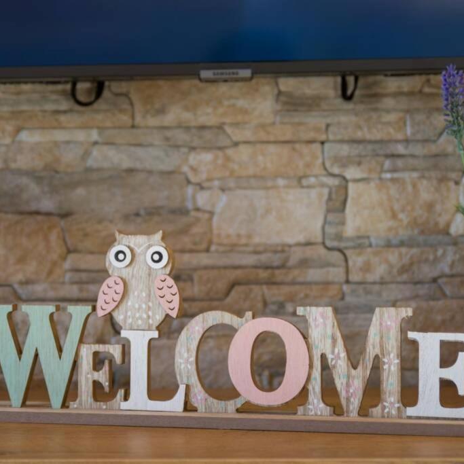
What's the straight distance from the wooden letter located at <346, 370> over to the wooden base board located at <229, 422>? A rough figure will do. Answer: 0.10 metres
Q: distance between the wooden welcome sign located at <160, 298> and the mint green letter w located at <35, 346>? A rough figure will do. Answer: 0.11 metres
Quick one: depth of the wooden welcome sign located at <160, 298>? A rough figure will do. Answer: 0.89 metres
